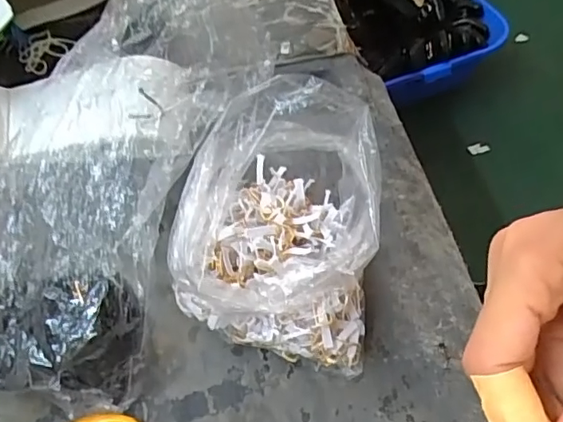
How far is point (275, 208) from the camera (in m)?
0.29
